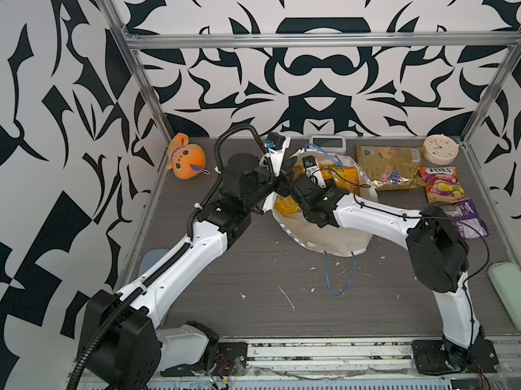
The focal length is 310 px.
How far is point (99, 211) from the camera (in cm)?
87.1
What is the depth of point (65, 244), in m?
0.751
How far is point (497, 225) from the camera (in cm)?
104.1
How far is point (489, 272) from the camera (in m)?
0.875
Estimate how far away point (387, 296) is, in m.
0.850
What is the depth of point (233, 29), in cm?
94.2
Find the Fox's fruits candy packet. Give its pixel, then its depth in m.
(441, 185), 1.055 m
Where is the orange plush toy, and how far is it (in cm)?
(192, 160), 105.0 cm
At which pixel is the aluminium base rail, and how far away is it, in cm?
(273, 372), 73.9 cm
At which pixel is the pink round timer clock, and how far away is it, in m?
(440, 149), 1.167 m
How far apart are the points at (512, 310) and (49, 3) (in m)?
1.325
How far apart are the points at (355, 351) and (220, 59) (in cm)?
93.9
